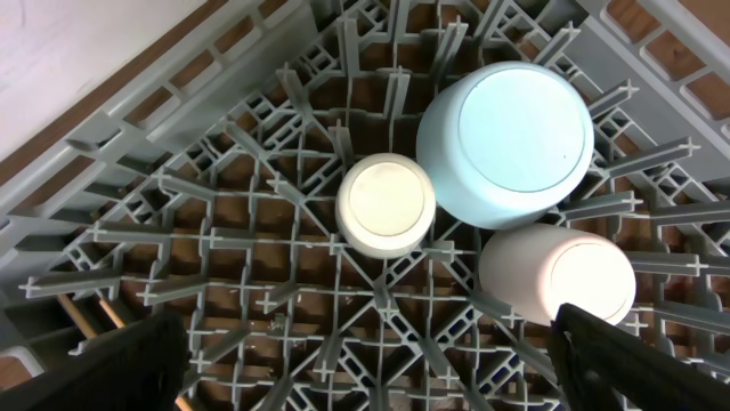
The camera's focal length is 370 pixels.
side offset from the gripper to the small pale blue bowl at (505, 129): right 8.9 centimeters
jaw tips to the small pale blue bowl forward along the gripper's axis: 15.9 centimeters
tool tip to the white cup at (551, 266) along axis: 11.3 centimeters
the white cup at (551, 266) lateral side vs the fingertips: right
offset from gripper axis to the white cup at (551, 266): right 11.2 centimeters / down 5.4 centimeters
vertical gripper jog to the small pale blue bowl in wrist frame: up 1.7 centimeters
